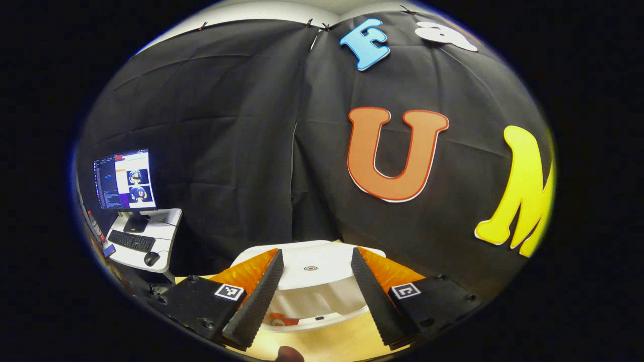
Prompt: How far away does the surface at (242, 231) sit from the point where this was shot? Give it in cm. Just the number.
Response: 76.0

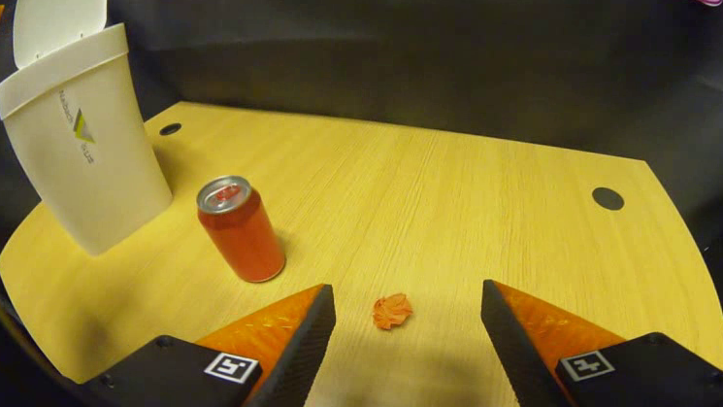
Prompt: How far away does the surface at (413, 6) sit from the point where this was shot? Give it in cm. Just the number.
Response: 33.7

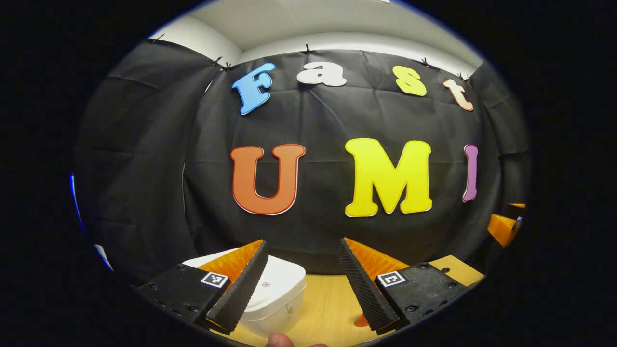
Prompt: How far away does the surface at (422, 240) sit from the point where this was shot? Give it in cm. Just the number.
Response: 43.6

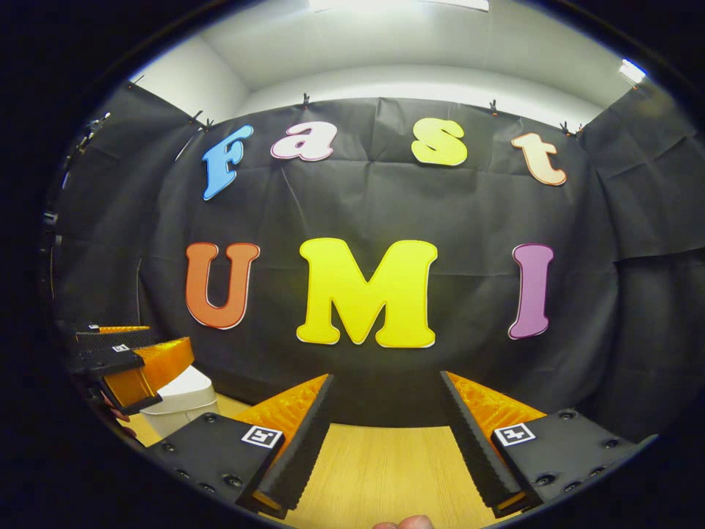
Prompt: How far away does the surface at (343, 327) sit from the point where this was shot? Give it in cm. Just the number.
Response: 55.0

